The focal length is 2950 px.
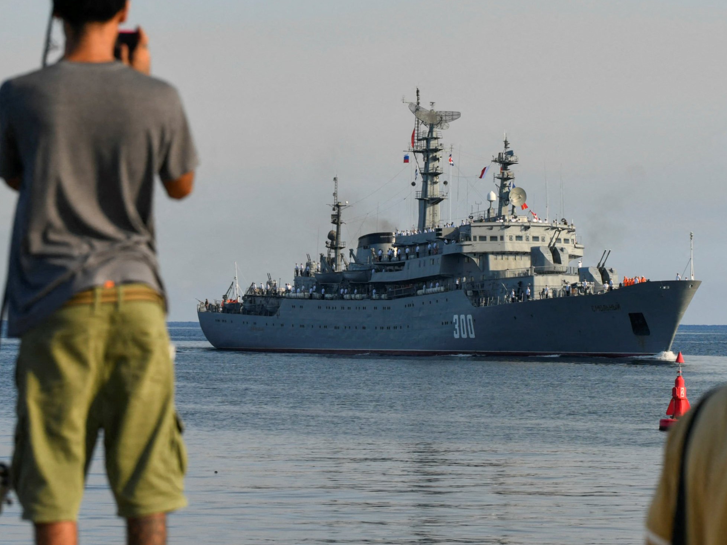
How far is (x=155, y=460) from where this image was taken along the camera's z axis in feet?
22.1

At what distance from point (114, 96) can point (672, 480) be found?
2.70 m

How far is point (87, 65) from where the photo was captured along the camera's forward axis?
6.72 meters

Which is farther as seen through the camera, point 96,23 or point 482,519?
point 482,519

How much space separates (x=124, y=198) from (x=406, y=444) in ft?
151

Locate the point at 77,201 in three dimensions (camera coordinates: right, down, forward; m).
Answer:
(-0.64, -0.16, 6.67)

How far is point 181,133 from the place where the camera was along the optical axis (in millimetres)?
6825

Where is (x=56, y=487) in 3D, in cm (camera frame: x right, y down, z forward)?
(-68, 48, 658)

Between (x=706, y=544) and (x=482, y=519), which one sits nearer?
(x=706, y=544)

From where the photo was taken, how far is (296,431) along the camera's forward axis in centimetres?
5771

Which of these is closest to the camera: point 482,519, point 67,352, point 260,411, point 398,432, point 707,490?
point 707,490

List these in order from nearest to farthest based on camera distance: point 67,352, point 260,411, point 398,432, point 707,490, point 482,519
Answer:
1. point 707,490
2. point 67,352
3. point 482,519
4. point 398,432
5. point 260,411

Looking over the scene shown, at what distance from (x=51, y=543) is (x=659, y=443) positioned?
46.4 meters

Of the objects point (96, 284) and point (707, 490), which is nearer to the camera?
point (707, 490)

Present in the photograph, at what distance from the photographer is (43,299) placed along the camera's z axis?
6570 mm

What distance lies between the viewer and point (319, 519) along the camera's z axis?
99.7 ft

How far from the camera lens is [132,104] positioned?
263 inches

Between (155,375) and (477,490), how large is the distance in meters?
29.8

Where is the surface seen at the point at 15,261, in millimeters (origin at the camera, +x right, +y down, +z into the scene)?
(-791, -25, 6740)

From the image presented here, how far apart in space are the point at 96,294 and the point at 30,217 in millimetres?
251

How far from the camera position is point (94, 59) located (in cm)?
689

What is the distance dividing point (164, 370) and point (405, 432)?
52.2 m

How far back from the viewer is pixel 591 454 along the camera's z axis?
48.5m
